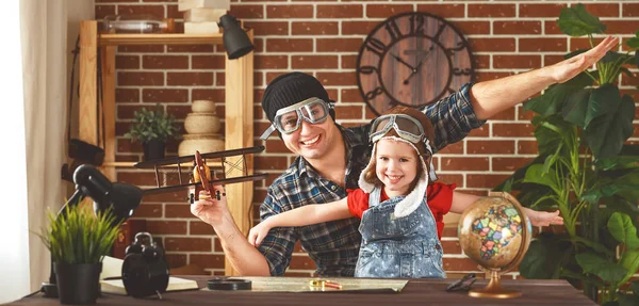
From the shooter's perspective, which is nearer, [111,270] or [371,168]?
[111,270]

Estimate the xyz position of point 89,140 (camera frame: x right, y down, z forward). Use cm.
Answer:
(-104, -6, 415)

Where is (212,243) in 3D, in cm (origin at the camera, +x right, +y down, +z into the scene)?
(-53, 45, 453)

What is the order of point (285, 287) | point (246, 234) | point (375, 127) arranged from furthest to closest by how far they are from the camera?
point (246, 234), point (375, 127), point (285, 287)

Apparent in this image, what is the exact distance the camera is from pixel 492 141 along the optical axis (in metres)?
4.42

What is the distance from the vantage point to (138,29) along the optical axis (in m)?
4.20

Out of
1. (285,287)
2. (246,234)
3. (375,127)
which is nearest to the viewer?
(285,287)

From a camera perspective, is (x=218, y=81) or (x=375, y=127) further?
(x=218, y=81)

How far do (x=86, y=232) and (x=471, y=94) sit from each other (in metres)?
1.45

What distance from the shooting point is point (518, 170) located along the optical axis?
167 inches

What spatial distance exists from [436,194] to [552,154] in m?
1.57

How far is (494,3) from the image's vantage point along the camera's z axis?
4402 millimetres

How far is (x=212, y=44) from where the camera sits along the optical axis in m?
4.41

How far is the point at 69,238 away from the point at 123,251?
2.36 meters

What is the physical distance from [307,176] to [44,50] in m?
1.43

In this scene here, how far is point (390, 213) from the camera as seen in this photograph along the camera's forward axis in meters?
2.60

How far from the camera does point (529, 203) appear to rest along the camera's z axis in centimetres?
420

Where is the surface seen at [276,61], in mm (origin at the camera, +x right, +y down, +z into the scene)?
(-210, -447, 4449)

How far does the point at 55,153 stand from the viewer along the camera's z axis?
3.94 m

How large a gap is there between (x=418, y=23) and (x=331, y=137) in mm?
1664

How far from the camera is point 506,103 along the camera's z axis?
280 centimetres

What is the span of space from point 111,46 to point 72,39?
0.19 m

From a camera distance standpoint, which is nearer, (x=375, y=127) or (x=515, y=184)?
(x=375, y=127)
